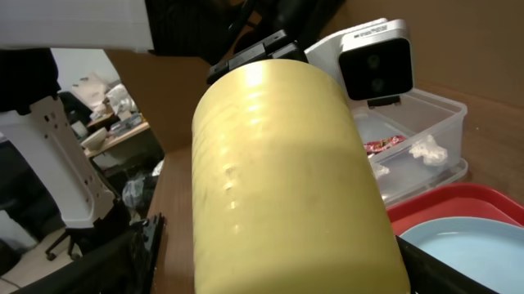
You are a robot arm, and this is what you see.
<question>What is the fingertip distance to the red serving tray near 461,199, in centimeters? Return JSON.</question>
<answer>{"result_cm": 39.0}</answer>
